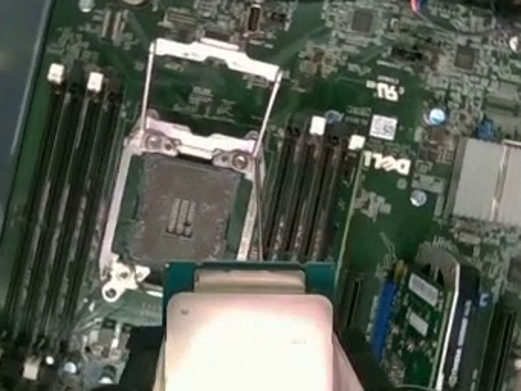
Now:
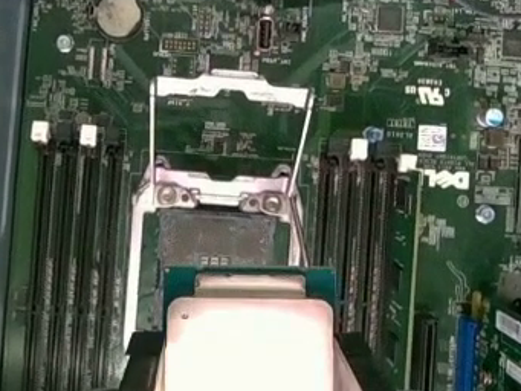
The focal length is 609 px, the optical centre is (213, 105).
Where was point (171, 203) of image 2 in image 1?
[156, 149]
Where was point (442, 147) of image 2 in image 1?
[391, 136]
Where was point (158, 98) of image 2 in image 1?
[156, 56]
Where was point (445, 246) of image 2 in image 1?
[381, 220]
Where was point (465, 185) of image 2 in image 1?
[405, 171]
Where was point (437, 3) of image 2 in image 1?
[404, 14]
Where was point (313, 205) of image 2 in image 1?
[275, 169]
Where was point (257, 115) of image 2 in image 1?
[238, 87]
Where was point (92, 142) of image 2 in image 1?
[97, 88]
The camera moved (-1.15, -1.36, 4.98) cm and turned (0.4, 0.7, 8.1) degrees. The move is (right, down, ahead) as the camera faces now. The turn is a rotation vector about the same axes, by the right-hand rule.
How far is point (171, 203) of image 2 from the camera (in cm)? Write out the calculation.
In image 1: (156, 149)
Lens distortion: small
With the camera's turn undone = (156, 149) rotated by (-0.4, -0.7, -8.1) degrees = (156, 161)
Parallax in y = 161 - 203 = -42 px
Pixels from centre = 161 - 105 = 56 px
Depth = (focal length · move down - pixels from centre · move ahead) / parallax = (609 · (-1.36) - 56 · 4.98) / (-42) = (-828.24 - 278.88) / (-42) = -1107.12 / (-42) = 26.4 cm
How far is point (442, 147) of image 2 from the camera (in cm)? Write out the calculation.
In image 1: (391, 136)
Lens distortion: small
With the camera's turn undone = (391, 136) rotated by (-0.4, -0.7, -8.1) degrees = (386, 115)
Parallax in x = 386 - 442 = -56 px
Pixels from centre = 386 - 213 = 173 px
Depth = (focal length · move right - pixels from centre · move ahead) / parallax = (609 · (-1.15) - 173 · 4.98) / (-56) = (-700.35 - 861.54) / (-56) = -1561.89 / (-56) = 27.9 cm
